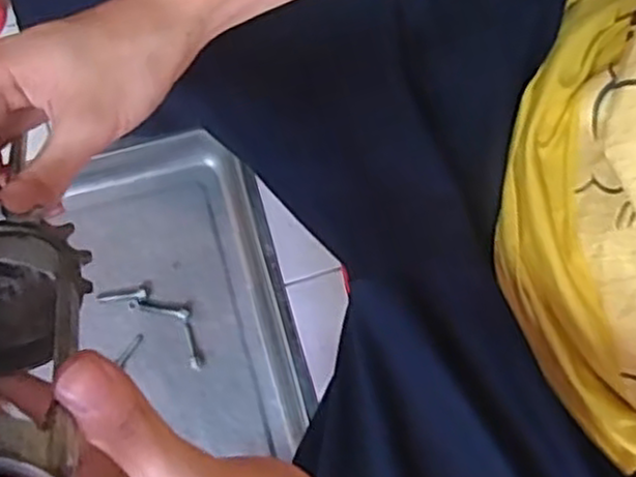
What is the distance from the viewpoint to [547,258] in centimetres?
45.1

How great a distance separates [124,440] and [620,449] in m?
0.32

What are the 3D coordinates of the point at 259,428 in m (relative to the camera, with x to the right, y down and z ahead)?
(-0.053, 0.164, 0.665)

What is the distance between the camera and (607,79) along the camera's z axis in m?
0.44

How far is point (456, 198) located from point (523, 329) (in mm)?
87

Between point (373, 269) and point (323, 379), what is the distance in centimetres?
49.3

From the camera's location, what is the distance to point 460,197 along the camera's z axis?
1.548 ft

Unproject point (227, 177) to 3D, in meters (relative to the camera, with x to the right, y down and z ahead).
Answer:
(-0.088, -0.059, 0.706)

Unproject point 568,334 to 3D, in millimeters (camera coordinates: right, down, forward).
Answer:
(139, 53, 442)

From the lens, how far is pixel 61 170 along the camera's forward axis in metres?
0.28

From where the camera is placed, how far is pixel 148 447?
0.20m

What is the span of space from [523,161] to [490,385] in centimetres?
13.4

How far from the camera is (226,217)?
70.3cm

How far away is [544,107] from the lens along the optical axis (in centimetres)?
46.0

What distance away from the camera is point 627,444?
1.413ft

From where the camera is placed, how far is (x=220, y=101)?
18.28 inches
